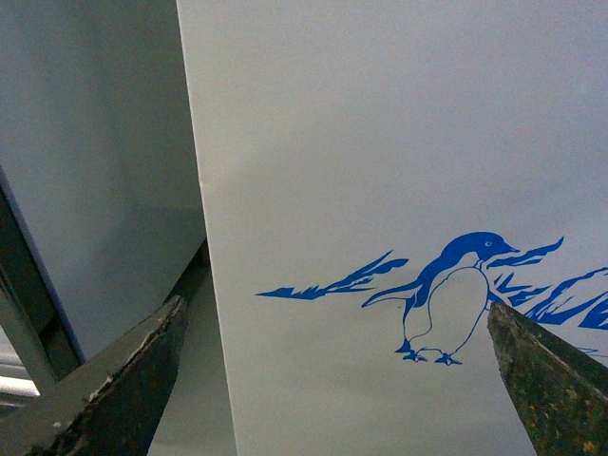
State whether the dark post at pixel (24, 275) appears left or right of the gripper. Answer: Left
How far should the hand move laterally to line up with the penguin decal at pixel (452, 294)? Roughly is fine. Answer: 99 mm right
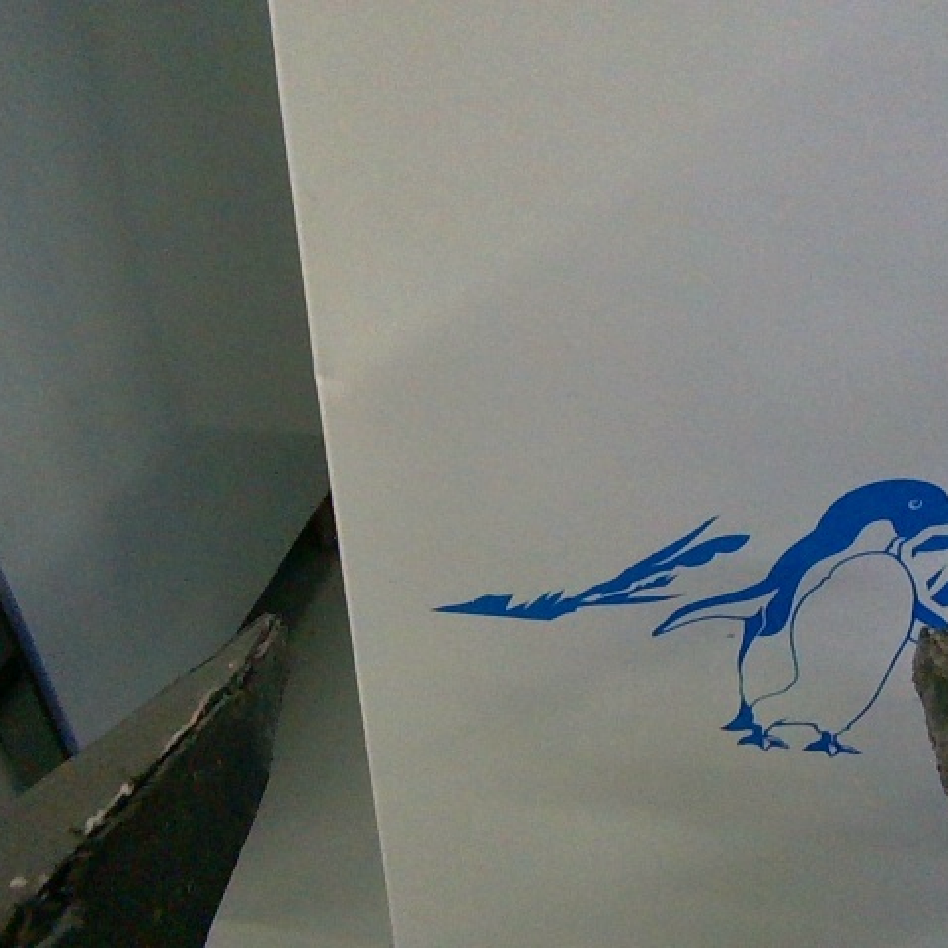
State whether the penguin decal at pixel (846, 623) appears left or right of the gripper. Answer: Right
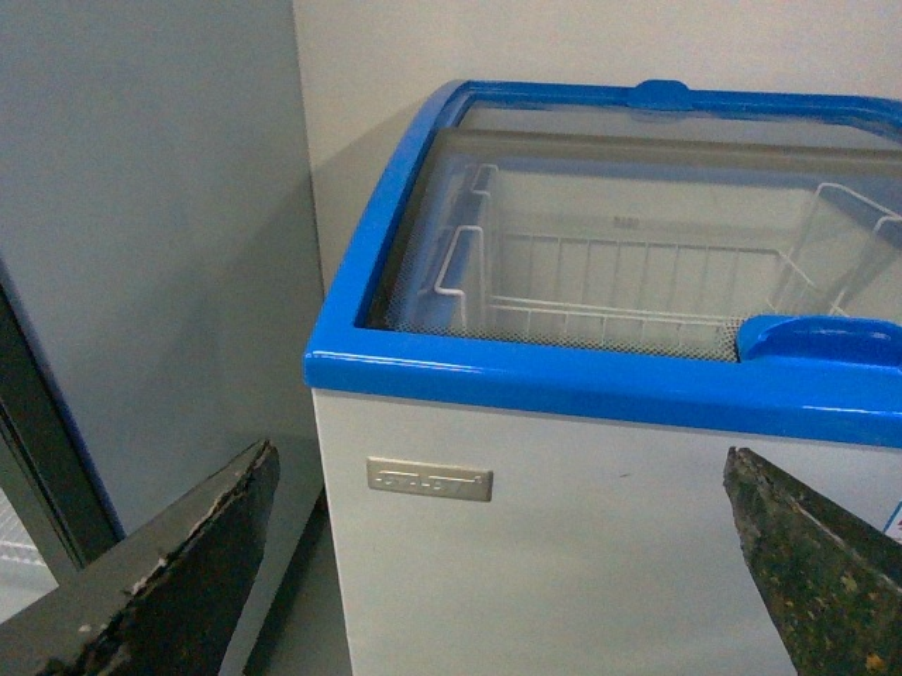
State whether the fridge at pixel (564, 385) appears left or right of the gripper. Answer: Right
